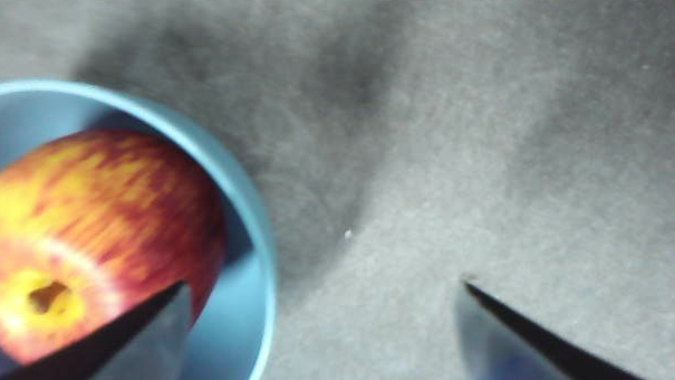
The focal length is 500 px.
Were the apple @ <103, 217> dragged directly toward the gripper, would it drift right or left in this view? right
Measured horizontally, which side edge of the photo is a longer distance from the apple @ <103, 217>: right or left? right
